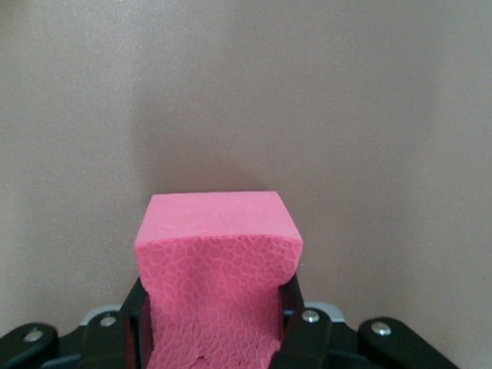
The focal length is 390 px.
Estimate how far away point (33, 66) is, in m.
0.176
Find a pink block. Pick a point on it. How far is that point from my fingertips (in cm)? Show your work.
Where the fingertips would meet: at (218, 282), depth ≈ 16.4 cm
Pink block: at (216, 252), depth ≈ 13.2 cm
Ahead = object depth - fingertip depth = 13.2 - 16.4 = -3.2 cm
Right of the fingertips ≈ 0.1 cm
Down from the fingertips ≈ -2.2 cm
Distance = √(ahead² + right² + down²) = √((-3.2)² + 0.1² + (-2.2)²) = 3.9 cm
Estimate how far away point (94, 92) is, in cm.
18.0
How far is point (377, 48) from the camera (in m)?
0.190
